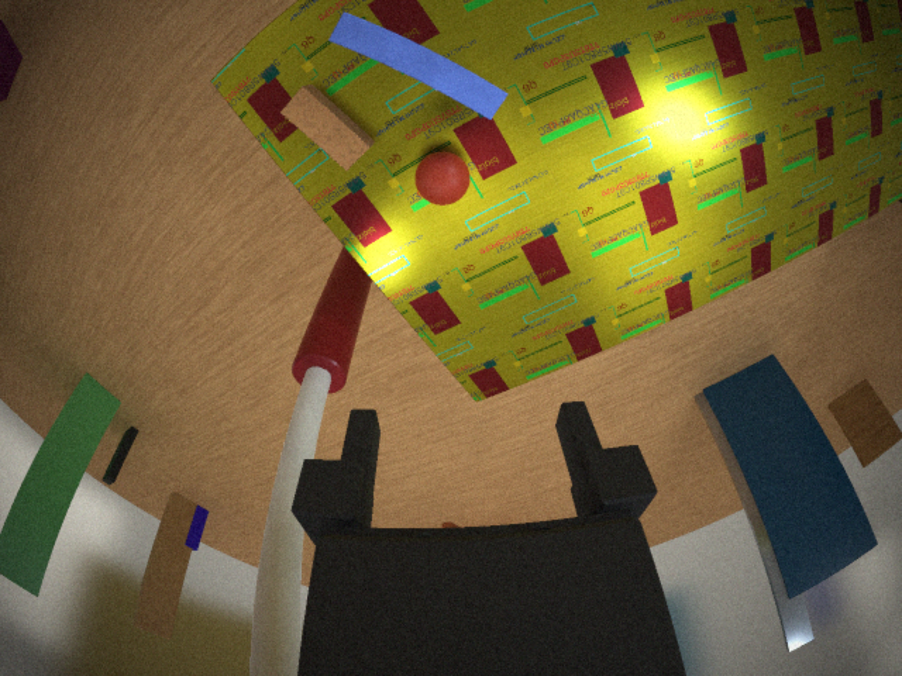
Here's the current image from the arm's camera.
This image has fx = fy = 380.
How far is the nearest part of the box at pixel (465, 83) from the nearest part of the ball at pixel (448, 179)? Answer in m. Around 0.052 metres.
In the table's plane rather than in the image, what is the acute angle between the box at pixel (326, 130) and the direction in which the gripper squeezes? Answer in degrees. Around 49°.
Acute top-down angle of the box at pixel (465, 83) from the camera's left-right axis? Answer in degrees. Around 30°.
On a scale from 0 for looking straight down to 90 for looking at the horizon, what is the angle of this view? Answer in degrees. Around 41°.
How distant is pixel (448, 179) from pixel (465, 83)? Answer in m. Around 0.097 metres.
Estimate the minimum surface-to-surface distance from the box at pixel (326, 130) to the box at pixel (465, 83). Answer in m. Around 0.057 metres.
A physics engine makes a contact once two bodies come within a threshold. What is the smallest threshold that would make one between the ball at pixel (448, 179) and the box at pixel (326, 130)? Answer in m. Around 0.052 metres.
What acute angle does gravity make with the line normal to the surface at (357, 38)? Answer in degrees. Around 0°.
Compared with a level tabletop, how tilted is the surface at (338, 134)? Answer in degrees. Around 0°.
